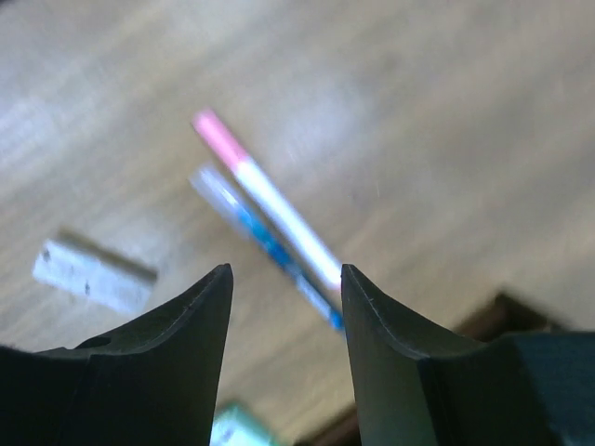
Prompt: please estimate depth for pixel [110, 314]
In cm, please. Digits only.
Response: 20.0

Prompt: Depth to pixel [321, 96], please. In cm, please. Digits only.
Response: 19.4

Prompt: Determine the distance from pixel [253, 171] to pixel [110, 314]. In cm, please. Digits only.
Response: 11.2

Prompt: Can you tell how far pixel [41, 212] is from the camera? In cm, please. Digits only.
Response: 17.9

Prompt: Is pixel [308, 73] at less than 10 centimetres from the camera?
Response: Nope

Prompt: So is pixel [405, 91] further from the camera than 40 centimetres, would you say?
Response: Nope

